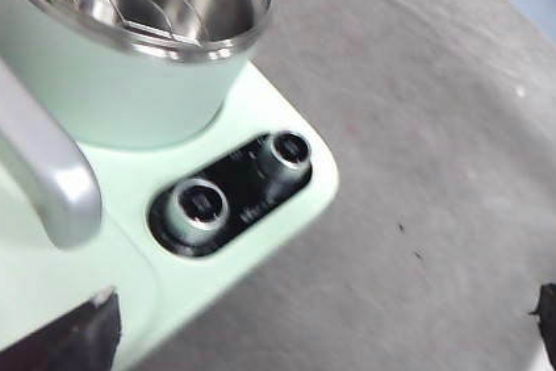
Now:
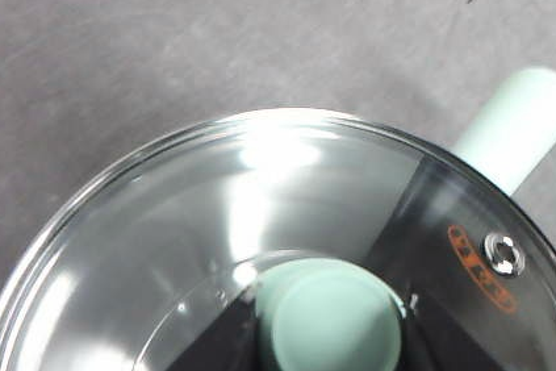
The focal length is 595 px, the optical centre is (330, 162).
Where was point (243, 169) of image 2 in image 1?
out of view
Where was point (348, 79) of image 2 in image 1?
out of view
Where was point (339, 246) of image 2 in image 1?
out of view
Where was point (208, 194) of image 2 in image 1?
out of view
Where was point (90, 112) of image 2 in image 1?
out of view
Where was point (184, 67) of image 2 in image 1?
out of view
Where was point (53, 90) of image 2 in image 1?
out of view
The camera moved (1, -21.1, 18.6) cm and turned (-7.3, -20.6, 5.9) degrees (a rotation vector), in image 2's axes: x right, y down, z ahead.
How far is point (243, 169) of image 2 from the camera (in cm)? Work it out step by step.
In image 1: out of view, so can't triangulate
Estimated depth ≈ 17.7 cm
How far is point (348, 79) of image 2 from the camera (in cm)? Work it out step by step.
In image 1: out of view, so can't triangulate
Estimated depth ≈ 37.8 cm
